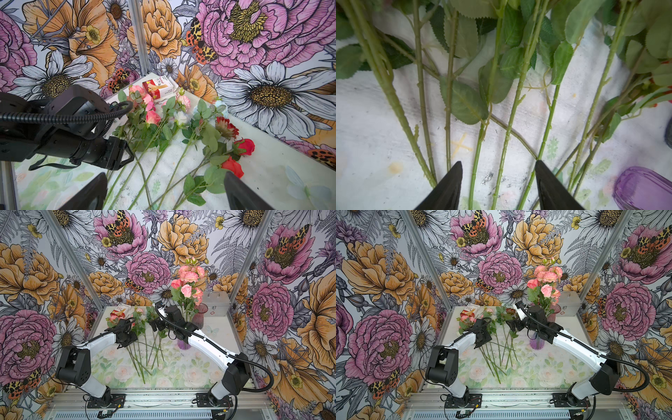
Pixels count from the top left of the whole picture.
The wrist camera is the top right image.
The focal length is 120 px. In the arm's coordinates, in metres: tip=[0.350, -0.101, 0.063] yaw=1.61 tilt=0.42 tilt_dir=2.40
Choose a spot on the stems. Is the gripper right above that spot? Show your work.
Stems: at (477, 155)
Going straight down, the gripper lands at: (487, 137)
Gap right in the picture: about -0.015 m
Gap up in the picture: about -0.018 m
Picture right, in the arm's axes = (cos(yaw), sin(yaw)) = (cos(1.61), sin(1.61)) = (-0.039, 0.999)
Picture up, in the arm's axes = (-sin(yaw), cos(yaw)) = (-0.999, -0.039)
Move = gap right * picture right + gap up * picture up = -0.015 * (-0.039, 0.999) + (-0.018) * (-0.999, -0.039) = (0.019, -0.014) m
Goal = tip + move = (0.350, -0.101) + (0.019, -0.014) = (0.369, -0.115) m
Length of the move = sqrt(0.019^2 + (-0.014)^2) = 0.024 m
Lined up (within 0.02 m)? 0.024 >= 0.02, so no
